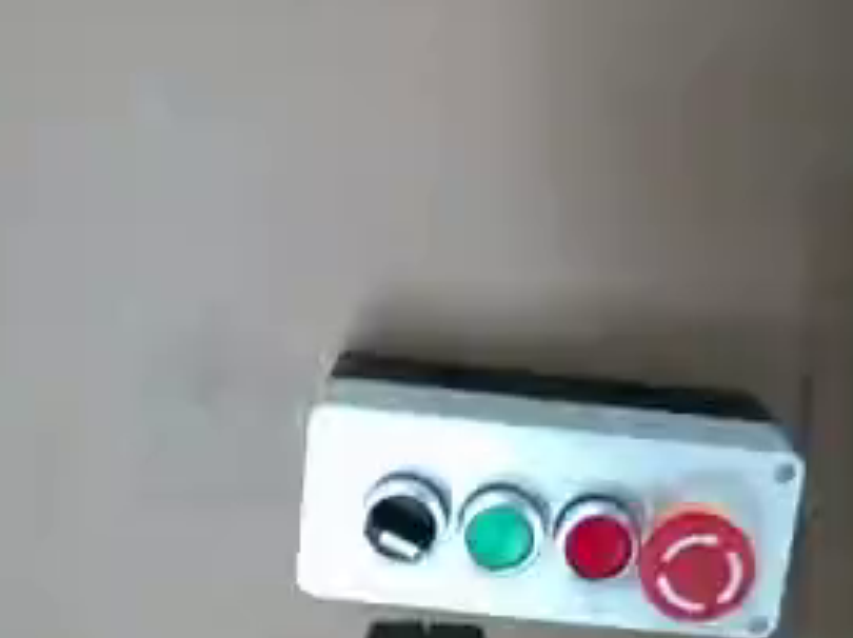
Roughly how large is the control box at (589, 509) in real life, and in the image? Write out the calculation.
True size ≈ 16.9 cm
Edges: (306, 473), (791, 535)
Size in pixels = √((791 − 306)² + (535 − 473)²) = 489 px
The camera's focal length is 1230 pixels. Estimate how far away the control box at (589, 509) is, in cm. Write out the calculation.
Distance from the camera = focal length × true size / size in pixels = 1230 × 16.9 / 489 = 42.5 cm
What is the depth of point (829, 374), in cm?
48.1
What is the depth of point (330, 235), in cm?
46.8
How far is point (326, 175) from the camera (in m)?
0.463
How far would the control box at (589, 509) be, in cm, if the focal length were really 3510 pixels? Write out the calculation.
Distance from the camera = focal length × true size / size in pixels = 3510 × 16.9 / 489 = 121.3 cm
